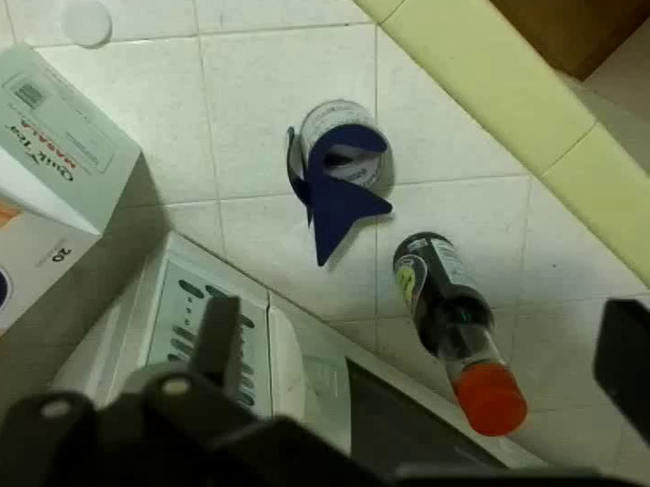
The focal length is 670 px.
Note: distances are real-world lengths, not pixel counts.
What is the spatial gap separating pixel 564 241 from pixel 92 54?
36.0 centimetres

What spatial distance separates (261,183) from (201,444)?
14.78 inches

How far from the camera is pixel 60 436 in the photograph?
0.098 metres

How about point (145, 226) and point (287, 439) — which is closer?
point (287, 439)

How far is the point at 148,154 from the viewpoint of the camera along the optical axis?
447 millimetres

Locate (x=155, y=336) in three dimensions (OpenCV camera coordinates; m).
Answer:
(-0.089, 0.049, 0.345)

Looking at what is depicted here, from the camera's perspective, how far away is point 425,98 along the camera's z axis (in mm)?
449

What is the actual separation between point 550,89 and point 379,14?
0.124 m

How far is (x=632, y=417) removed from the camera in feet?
0.486

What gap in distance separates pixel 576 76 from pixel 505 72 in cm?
115.3

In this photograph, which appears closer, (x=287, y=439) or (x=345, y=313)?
(x=287, y=439)

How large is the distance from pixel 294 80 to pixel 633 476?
490 mm

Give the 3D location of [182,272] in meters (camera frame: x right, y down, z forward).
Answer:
(-0.090, 0.018, 0.415)

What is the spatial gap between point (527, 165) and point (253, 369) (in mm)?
241

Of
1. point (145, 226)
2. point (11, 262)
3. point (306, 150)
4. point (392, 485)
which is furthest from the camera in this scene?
point (145, 226)

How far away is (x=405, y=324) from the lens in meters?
0.534

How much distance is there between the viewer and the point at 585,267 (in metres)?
0.526

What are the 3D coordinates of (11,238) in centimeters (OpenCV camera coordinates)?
(-14.3, -0.2, 29.8)

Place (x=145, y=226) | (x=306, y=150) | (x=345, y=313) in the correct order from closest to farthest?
(x=306, y=150), (x=145, y=226), (x=345, y=313)

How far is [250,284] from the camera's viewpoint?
1.517 ft

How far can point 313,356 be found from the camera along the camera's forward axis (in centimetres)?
41.4

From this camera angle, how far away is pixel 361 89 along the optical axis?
0.442m

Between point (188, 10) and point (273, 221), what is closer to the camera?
point (188, 10)
